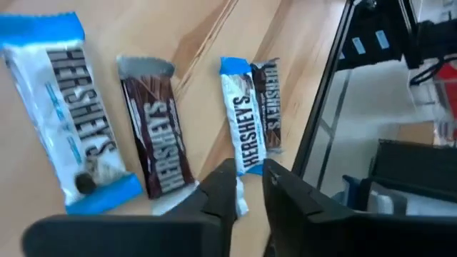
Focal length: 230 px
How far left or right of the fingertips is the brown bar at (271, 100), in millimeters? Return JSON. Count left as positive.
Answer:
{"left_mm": -26}
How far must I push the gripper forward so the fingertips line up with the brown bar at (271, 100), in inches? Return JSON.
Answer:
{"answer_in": 4.0}
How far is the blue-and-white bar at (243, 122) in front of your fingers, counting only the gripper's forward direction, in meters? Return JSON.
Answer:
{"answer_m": 0.072}
